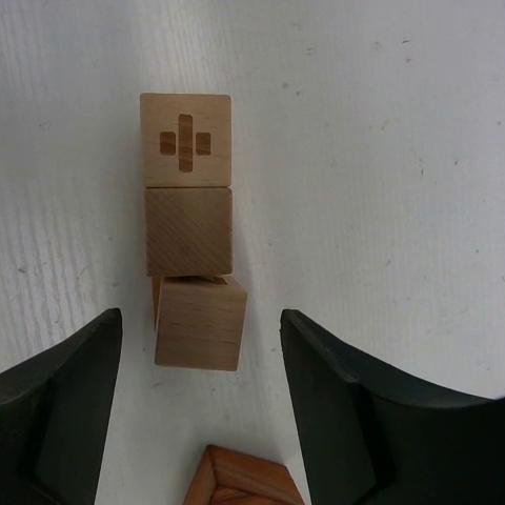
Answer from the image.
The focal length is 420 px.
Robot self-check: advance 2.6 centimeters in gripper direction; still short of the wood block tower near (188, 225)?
nope
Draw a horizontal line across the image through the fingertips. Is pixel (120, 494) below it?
yep
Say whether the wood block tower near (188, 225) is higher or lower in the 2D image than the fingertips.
higher
